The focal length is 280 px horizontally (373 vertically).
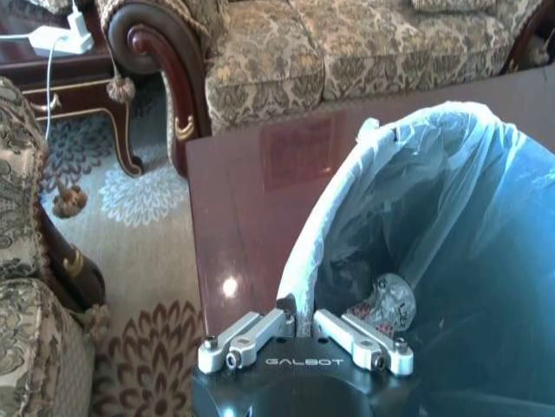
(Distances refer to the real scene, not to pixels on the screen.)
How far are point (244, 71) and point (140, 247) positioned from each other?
72.1cm

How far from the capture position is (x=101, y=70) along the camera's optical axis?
3.593 ft

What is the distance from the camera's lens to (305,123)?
0.871 metres

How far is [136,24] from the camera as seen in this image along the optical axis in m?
0.982

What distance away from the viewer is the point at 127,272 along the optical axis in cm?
116.3

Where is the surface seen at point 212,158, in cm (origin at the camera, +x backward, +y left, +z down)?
(-78.8, 19.6, -11.2)

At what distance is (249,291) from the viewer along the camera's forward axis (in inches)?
23.12

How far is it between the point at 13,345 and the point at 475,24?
2003 millimetres

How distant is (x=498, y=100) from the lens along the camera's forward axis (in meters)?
0.999

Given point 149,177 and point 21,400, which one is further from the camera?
point 149,177

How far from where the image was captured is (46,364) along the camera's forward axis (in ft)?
1.942

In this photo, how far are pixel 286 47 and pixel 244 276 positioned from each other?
0.910 meters

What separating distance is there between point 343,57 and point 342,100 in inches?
5.74

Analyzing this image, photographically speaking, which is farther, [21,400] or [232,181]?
[232,181]

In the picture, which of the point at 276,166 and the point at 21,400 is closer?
the point at 21,400

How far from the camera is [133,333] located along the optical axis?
1045mm

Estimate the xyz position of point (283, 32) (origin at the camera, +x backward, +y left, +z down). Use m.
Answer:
(-1.306, -0.004, -0.625)

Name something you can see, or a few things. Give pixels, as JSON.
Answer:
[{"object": "red-and-blue label", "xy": [381, 299]}]
